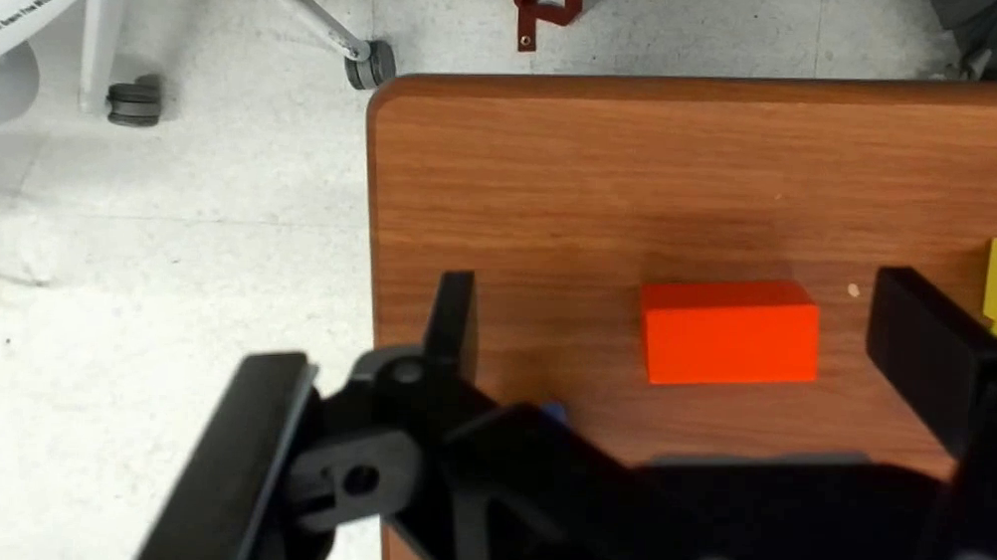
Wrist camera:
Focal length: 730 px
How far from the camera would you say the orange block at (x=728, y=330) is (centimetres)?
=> 25.7 cm
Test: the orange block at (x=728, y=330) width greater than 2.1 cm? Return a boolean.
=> true
